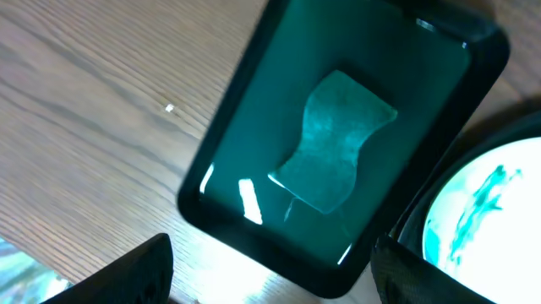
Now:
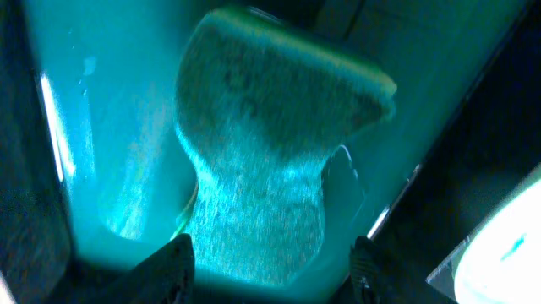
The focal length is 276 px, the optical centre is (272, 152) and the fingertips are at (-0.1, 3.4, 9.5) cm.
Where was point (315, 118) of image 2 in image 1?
[364, 114]
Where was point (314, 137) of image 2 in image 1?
[362, 123]
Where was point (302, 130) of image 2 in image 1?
[358, 118]
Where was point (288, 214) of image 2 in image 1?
[340, 164]
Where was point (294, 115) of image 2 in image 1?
[357, 110]
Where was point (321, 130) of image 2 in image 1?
[366, 120]
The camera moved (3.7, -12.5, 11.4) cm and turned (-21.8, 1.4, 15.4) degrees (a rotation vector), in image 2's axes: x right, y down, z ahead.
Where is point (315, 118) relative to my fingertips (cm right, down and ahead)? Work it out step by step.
Match in image 1: (364, 114)
Lens distortion: small
With the camera's turn undone = (364, 114) rotated by (21.8, -1.4, -15.4) degrees = (340, -31)
Parallax in y = -31 - 118 = -149 px
Pixels from centre = -31 - 152 = -183 px
Depth = (focal length · move down - pixels from centre · move ahead) / parallax = (276 · (-12.5) - (-183) · 11.4) / (-149) = (-3450 - (-2086.2)) / (-149) = -1363.8 / (-149) = 9.2 cm
Right of the camera = (x - centre x) · depth / focal length = (315 - 272) · 9.2 / 276 = 1.4 cm
Down from the camera = (y - centre y) · depth / focal length = (118 - 152) · 9.2 / 276 = -1.1 cm
Offset = (right, down, depth) - fingertips = (1.4, -1.1, 9.2) - (-0.1, 3.4, 9.5) = (1.5, -4.5, -0.3) cm
Between the fingers? no
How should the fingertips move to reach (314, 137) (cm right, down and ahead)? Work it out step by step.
Match in image 1: (362, 123)
Lens distortion: small
With the camera's turn undone = (362, 123) rotated by (21.8, -1.4, -15.4) degrees = (339, -18)
Parallax in y = -18 - 137 = -155 px
Pixels from centre = -18 - 152 = -170 px
Depth = (focal length · move down - pixels from centre · move ahead) / parallax = (276 · (-12.5) - (-170) · 11.4) / (-155) = (-3450 - (-1938)) / (-155) = -1512 / (-155) = 9.8 cm
Right of the camera = (x - centre x) · depth / focal length = (314 - 272) · 9.8 / 276 = 1.5 cm
Down from the camera = (y - centre y) · depth / focal length = (137 - 152) · 9.8 / 276 = -0.5 cm
Offset = (right, down, depth) - fingertips = (1.5, -0.5, 9.8) - (-0.1, 3.4, 9.5) = (1.6, -3.9, 0.3) cm
Between the fingers? no
